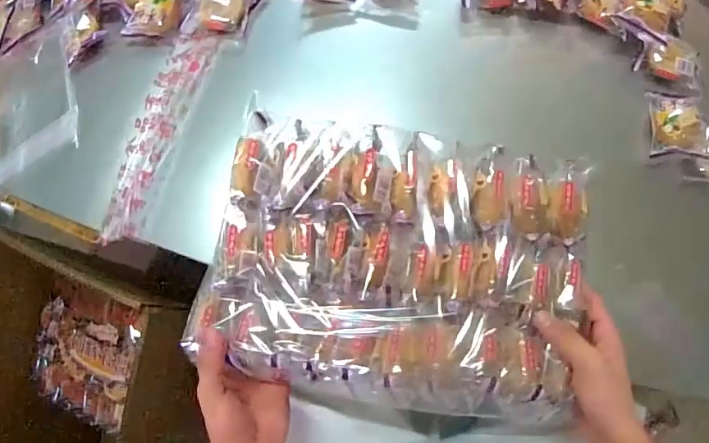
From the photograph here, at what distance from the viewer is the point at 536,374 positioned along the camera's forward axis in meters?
0.382

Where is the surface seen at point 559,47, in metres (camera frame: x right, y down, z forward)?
(0.237, -0.207, 0.534)

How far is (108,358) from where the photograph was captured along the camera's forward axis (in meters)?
0.720

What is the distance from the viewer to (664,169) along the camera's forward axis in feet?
1.625

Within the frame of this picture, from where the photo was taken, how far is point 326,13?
1.844 ft

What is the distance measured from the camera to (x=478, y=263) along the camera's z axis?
0.423m

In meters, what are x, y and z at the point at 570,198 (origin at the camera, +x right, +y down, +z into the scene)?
(0.194, -0.021, 0.428)

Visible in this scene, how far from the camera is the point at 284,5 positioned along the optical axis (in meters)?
0.562

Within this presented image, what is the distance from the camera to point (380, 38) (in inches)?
21.72

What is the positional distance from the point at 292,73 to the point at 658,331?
497 mm

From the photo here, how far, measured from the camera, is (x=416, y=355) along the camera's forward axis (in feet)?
1.327

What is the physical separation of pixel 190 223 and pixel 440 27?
0.354m

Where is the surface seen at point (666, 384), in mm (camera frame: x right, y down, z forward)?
(336, 181, 454)

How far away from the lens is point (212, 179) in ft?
1.722
